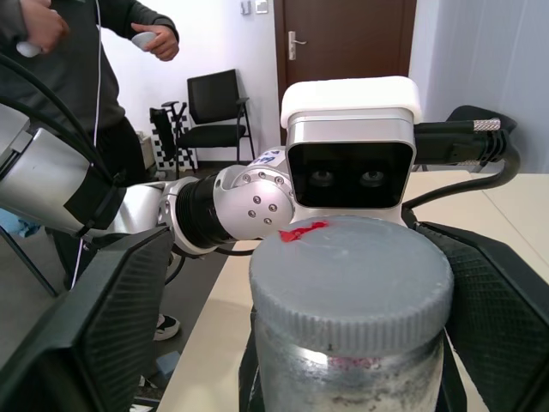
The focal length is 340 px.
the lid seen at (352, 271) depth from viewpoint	7.5 cm
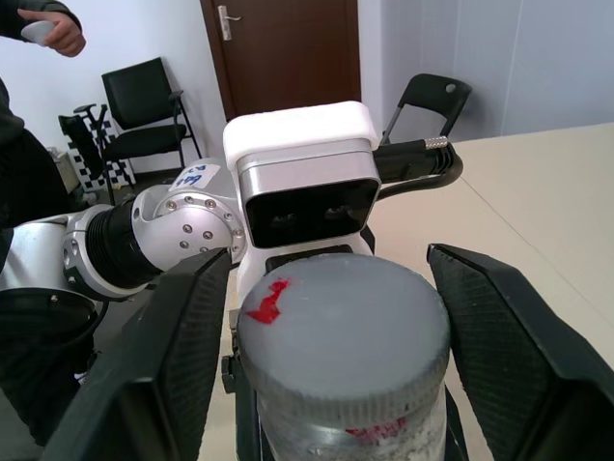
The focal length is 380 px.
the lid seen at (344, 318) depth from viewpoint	8.2 cm
